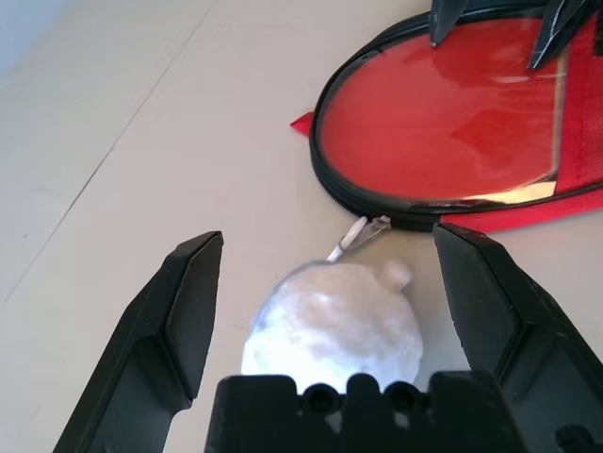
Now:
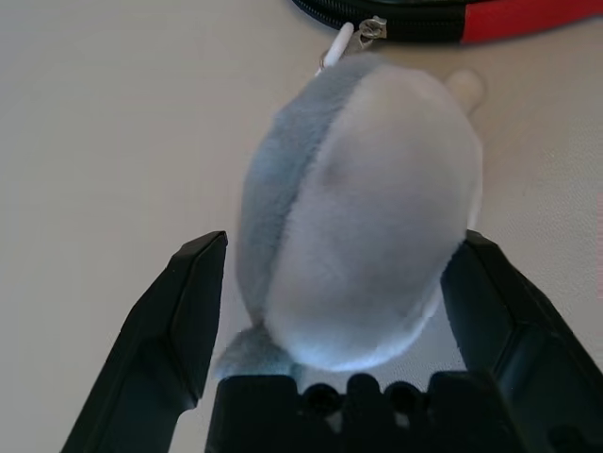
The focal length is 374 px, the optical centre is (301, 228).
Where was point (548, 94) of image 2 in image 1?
hidden
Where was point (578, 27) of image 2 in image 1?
[515, 240]
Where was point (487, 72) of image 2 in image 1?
hidden
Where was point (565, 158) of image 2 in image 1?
hidden
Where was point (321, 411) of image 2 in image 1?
on the gripper
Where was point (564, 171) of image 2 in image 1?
hidden
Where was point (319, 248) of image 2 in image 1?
hidden
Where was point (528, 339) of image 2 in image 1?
on the gripper
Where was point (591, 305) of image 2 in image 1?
out of view
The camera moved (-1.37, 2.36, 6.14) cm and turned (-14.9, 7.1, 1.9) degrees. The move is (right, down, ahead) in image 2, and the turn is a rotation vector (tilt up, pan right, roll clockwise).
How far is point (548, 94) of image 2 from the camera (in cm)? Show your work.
Same point in image 1: hidden, so can't triangulate
Estimated depth ≈ 12.6 cm
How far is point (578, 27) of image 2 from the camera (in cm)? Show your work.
Same point in image 1: (515, 240)
Lens distortion: small
Corrected for the turn = (515, 240) rotated by (14.9, -7.1, -1.9) degrees = (461, 137)
Parallax in x = 461 − 578 = -117 px
Pixels from centre = 461 − 301 = 160 px
Depth = (focal length × move right − pixels from centre × move ahead) / parallax = (374 × (-1.37) − 160 × 6.14) / (-117) = (-512.38 − 982.4) / (-117) = -1494.78 / (-117) = 12.8 cm
